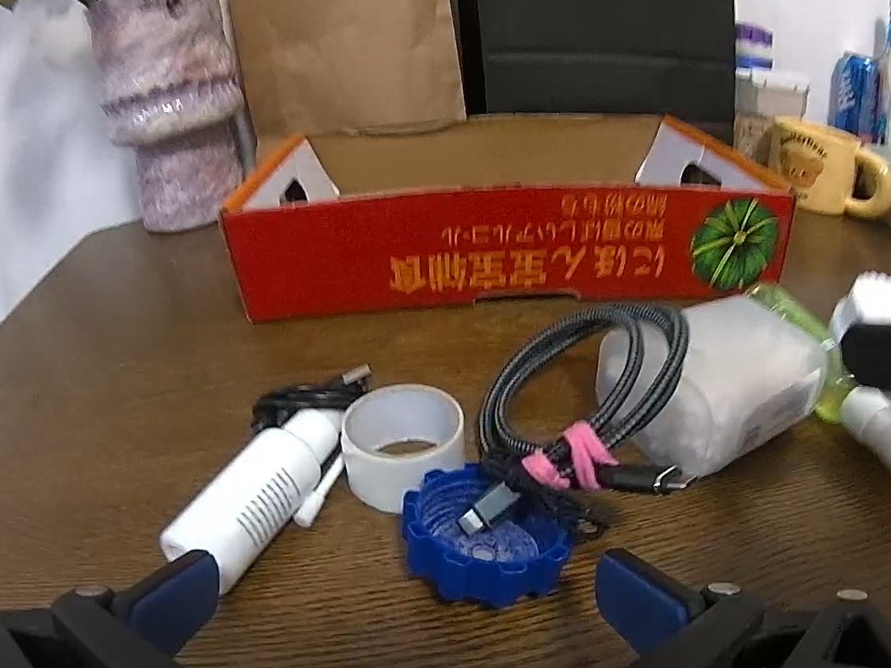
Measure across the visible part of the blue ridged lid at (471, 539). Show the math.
Actual size ≈ 5.3 cm
Edge pixels: (407, 494), (546, 592)
Size in the image = √((546 − 407)² + (592 − 494)²) = 170 px
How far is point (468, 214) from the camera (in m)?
0.296
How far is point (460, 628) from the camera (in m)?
0.172
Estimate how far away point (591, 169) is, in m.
0.491
